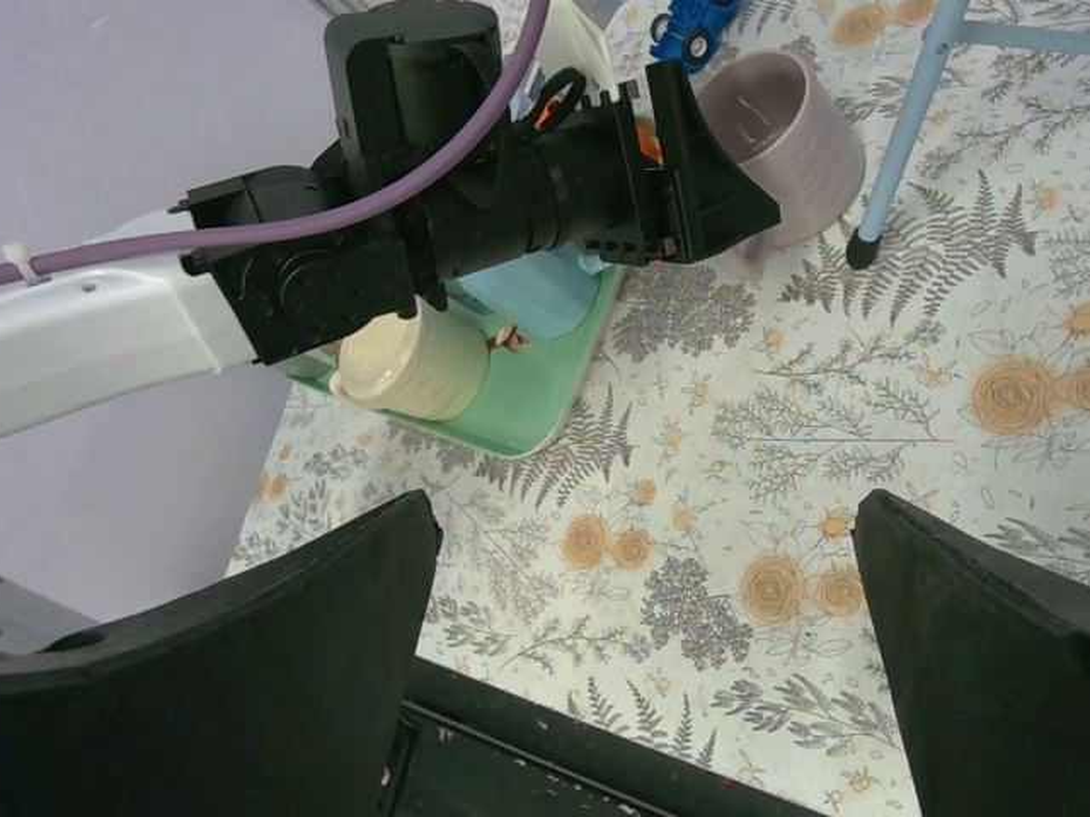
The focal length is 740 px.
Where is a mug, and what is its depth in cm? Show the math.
Pixel: (818, 162)
Edge pixels: (771, 51), (795, 242)
Apparent size = √((795 - 771)² + (242 - 51)²) = 193 px
Real size ≈ 12.0 cm
Distance from the camera = focal length × real size / apparent size = 740 × 12.0 / 193 = 46.0 cm
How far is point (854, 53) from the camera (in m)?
0.532
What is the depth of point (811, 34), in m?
0.562
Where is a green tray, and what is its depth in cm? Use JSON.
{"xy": [506, 426], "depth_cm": 60.1}
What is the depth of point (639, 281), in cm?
57.7
